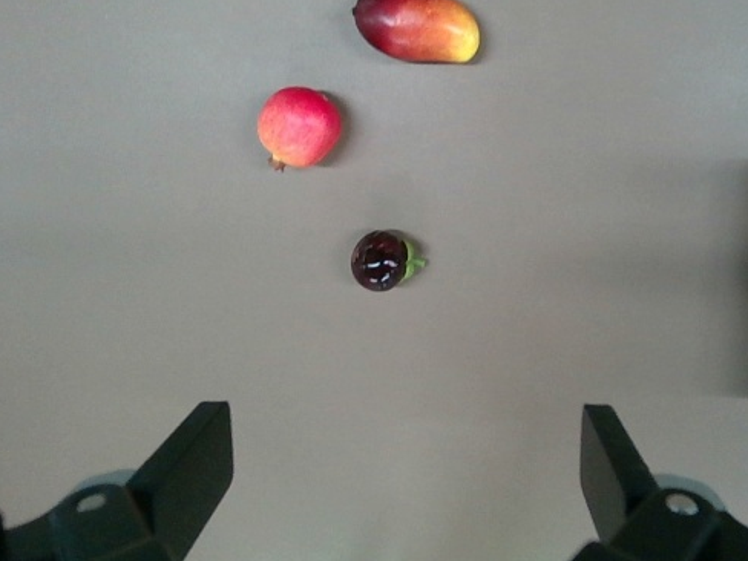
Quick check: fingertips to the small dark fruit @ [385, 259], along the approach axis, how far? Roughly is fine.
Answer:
Something like 43 cm.
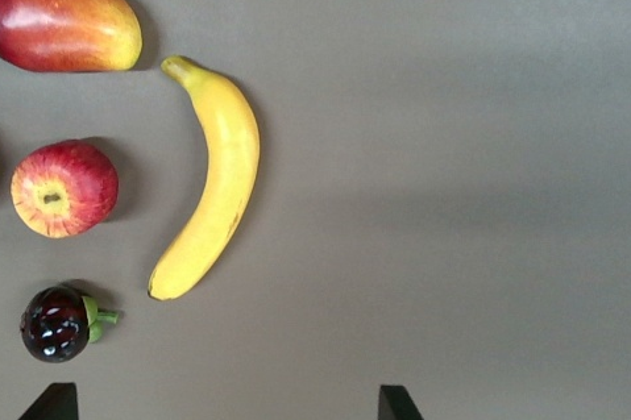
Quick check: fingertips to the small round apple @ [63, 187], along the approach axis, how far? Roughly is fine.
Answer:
Something like 20 cm.
